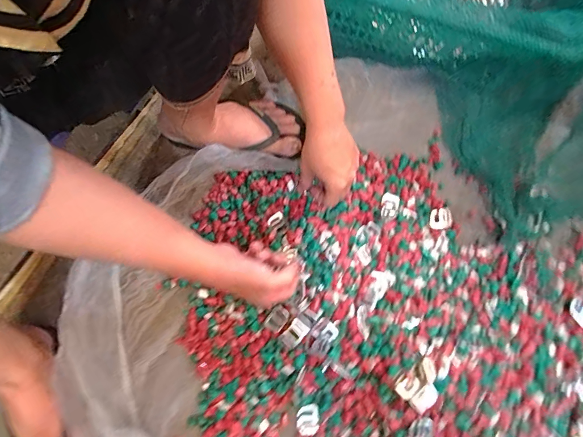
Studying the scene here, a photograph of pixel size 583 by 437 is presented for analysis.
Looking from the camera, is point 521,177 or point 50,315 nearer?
point 50,315

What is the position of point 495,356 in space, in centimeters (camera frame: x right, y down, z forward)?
(26.8, 18.1, 48.3)

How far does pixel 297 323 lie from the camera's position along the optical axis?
1.592 ft

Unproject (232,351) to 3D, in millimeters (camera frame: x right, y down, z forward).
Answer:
(-82, 184, 492)

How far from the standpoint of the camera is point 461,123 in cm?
61.8

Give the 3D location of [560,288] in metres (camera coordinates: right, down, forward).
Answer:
(0.404, 0.105, 0.558)

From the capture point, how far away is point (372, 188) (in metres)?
0.57

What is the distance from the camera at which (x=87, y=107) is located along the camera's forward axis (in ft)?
1.31

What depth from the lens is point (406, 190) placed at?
0.58 metres

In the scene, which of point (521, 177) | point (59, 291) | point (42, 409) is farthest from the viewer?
point (521, 177)

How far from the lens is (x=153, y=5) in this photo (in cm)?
23.0

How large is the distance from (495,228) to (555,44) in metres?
0.27

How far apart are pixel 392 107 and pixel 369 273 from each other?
28.9 cm

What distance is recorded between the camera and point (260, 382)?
48.8cm

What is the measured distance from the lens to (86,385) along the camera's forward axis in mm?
416

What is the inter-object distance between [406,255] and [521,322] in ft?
0.57

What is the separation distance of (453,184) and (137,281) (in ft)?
1.72

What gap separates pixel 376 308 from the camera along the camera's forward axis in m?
0.51

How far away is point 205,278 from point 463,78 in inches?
21.02

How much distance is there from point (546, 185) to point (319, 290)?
1.313 feet

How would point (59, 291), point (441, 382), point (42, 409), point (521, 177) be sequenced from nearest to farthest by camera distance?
point (42, 409) < point (441, 382) < point (59, 291) < point (521, 177)

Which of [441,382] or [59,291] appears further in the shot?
[59,291]

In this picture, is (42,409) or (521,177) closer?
(42,409)
